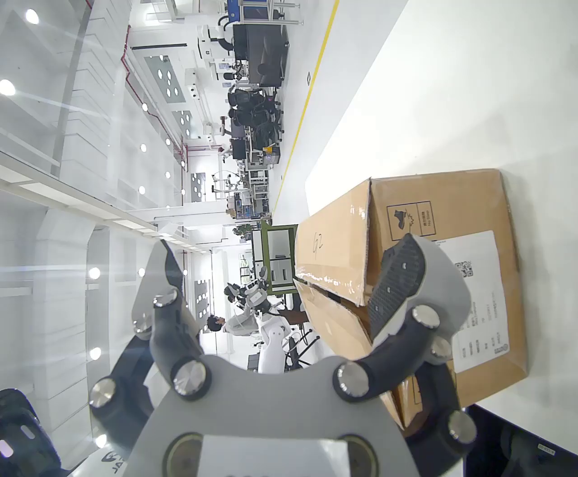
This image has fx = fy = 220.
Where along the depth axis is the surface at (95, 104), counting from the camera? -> 13.6 ft
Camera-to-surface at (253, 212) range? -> 19.4 ft
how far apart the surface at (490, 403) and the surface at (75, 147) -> 19.4 ft
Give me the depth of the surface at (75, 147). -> 12.6 ft
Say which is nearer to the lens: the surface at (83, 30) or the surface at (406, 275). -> the surface at (406, 275)
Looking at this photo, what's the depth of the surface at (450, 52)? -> 0.8 ft
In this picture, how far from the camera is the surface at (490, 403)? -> 0.8 ft
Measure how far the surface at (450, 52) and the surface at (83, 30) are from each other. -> 21.8 ft
